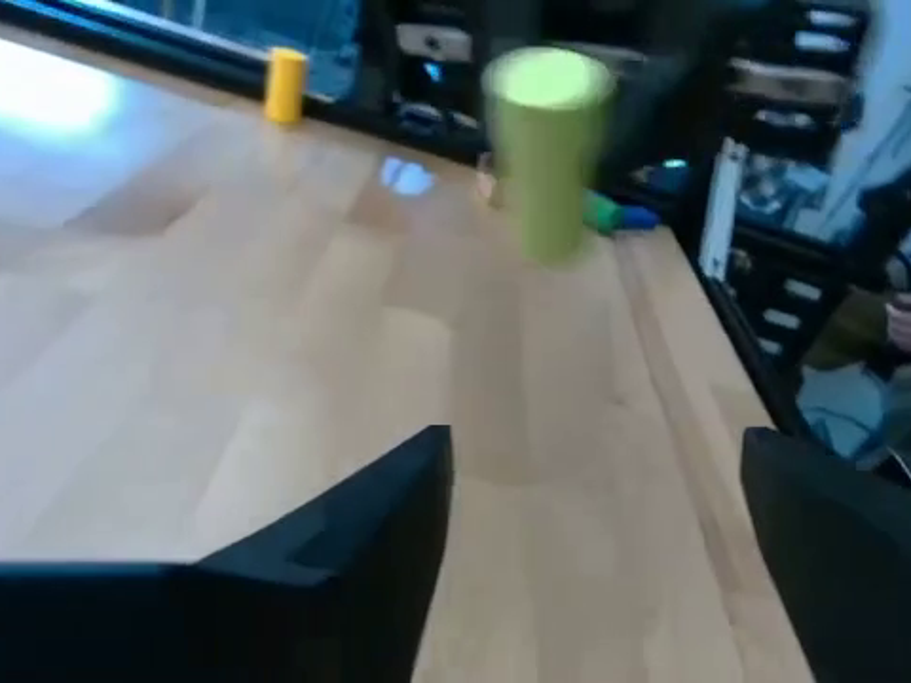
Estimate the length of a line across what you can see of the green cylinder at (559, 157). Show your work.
True size ≈ 3.0 cm
Endpoints: (494, 145), (595, 164)
Size in pixels = √((595 − 494)² + (164 − 145)²) = 103 px
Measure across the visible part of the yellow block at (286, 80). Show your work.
True size ≈ 6.3 cm
Endpoints: (282, 123), (290, 49)
Size in pixels = √((290 − 282)² + (123 − 49)²) = 74 px
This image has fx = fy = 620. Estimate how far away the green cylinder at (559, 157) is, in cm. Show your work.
Depth = focal length × true size ÷ size in pixels = 620 × 3.0 ÷ 103 = 18.1 cm
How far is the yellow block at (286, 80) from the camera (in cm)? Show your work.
Depth = focal length × true size ÷ size in pixels = 620 × 6.3 ÷ 74 = 52.8 cm
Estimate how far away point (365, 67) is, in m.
0.588
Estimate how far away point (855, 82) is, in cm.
21.4
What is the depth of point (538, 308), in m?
0.445
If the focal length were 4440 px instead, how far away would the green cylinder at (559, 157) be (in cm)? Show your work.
Depth = focal length × true size ÷ size in pixels = 4440 × 3.0 ÷ 103 = 129.3 cm
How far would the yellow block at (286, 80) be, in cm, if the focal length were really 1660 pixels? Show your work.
Depth = focal length × true size ÷ size in pixels = 1660 × 6.3 ÷ 74 = 141.3 cm
